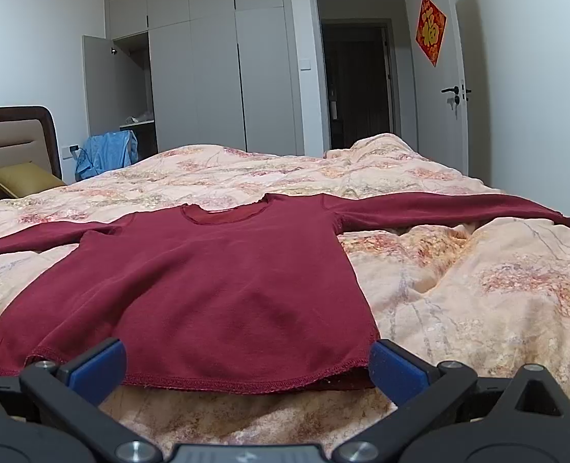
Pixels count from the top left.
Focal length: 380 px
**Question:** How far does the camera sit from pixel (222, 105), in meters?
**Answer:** Depth: 3.155 meters.

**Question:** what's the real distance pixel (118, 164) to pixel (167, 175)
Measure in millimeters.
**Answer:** Somewhere around 1563 millimeters.

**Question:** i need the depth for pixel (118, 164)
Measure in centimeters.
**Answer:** Looks like 283.2 centimeters.

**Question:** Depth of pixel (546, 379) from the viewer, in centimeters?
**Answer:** Somewhere near 7.4 centimeters.

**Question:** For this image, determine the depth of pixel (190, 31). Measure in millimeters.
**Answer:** The depth is 3021 millimeters.

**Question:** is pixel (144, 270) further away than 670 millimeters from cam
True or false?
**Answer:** false

